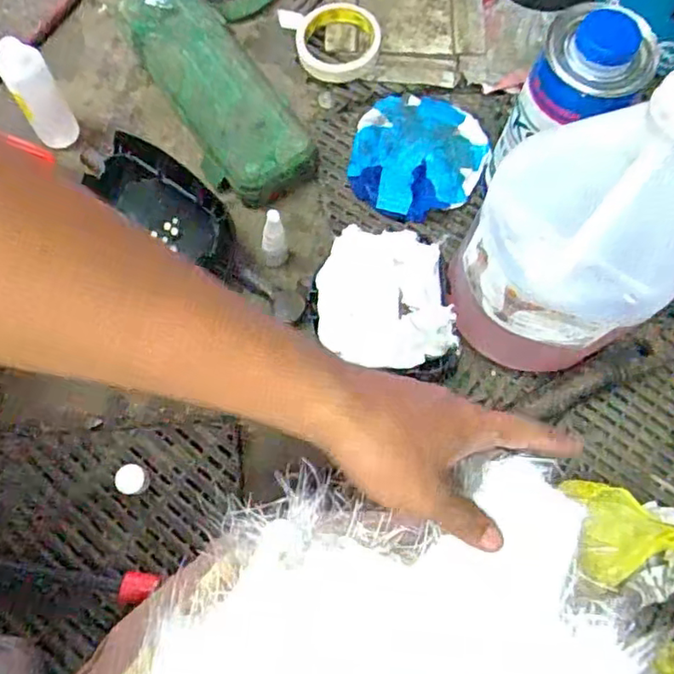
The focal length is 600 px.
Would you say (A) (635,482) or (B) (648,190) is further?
(A) (635,482)

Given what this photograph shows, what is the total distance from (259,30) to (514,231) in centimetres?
44.4

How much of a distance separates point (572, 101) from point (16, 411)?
550 millimetres

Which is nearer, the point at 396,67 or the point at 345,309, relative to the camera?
the point at 345,309

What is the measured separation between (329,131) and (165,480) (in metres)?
0.402

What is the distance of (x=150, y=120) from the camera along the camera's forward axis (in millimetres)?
685

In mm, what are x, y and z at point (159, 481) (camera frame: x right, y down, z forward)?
(-158, 128, 534)

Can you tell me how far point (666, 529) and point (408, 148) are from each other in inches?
16.72

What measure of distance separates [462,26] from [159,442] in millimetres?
570

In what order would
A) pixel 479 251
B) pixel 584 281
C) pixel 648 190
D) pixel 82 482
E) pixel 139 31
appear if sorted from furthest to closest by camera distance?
1. pixel 139 31
2. pixel 82 482
3. pixel 479 251
4. pixel 584 281
5. pixel 648 190

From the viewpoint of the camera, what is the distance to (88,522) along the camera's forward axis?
1.724 feet

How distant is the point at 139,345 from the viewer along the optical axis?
262 mm

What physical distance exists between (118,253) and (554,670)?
0.362m

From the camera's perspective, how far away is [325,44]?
2.275 feet

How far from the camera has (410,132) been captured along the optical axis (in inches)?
25.06

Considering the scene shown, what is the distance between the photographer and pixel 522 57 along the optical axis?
2.185 ft

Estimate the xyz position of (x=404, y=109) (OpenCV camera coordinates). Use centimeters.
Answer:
(7.4, -24.9, 65.9)

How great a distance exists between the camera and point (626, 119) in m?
0.359

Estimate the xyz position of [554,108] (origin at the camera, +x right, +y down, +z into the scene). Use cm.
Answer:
(17.3, -18.2, 47.9)

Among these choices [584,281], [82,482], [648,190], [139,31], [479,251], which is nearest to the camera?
[648,190]

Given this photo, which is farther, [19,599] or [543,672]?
[19,599]

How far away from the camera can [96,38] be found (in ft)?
2.355

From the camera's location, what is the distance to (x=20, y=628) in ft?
1.612
